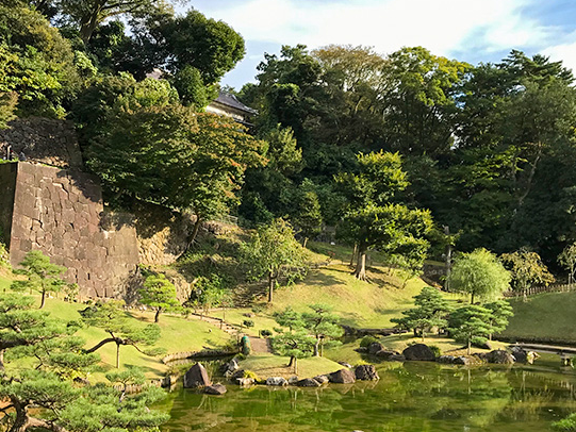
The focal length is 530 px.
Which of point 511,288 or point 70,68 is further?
point 511,288

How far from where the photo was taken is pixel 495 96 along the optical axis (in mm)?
53260

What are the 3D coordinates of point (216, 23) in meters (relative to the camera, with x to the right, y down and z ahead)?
(-5.92, -15.72, 44.47)

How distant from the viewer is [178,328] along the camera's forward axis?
1064 inches

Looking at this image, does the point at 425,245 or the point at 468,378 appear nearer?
the point at 468,378

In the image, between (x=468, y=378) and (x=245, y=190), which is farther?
(x=245, y=190)

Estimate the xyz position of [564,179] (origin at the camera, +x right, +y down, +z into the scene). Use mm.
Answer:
(22218, -2864, 44777)

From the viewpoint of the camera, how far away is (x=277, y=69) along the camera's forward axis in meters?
57.4

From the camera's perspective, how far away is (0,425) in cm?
1142

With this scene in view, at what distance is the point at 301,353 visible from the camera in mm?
24176

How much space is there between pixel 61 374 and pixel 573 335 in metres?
32.4

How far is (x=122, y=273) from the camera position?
105 feet

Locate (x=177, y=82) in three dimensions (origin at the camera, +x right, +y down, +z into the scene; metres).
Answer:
(-8.76, -10.48, 42.09)

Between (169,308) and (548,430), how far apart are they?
18111 mm

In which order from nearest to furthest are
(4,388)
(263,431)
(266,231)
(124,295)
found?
(4,388) → (263,431) → (124,295) → (266,231)

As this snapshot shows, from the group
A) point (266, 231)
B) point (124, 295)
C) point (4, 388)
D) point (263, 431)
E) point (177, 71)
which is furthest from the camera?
point (177, 71)

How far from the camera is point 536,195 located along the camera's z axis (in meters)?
46.6

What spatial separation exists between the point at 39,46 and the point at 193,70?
462 inches

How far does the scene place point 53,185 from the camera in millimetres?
29487

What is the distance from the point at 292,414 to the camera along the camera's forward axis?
18.7 meters

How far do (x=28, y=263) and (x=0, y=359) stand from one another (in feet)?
32.1

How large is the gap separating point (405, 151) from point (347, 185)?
15.2 meters

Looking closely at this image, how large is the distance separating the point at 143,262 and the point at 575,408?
2551 centimetres
